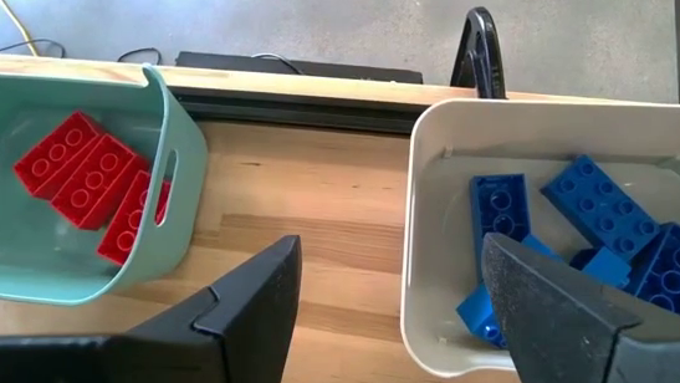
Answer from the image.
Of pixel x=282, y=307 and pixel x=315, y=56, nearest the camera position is pixel x=282, y=307.
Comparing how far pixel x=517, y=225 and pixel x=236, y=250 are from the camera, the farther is pixel x=236, y=250.
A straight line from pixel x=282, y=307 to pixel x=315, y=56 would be 126.8 centimetres long.
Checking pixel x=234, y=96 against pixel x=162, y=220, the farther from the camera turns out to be pixel x=234, y=96.
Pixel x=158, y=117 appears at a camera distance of 31.3 centimetres.
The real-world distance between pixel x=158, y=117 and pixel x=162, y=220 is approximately 9.5 centimetres.
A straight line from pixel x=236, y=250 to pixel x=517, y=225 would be 19.7 centimetres long.
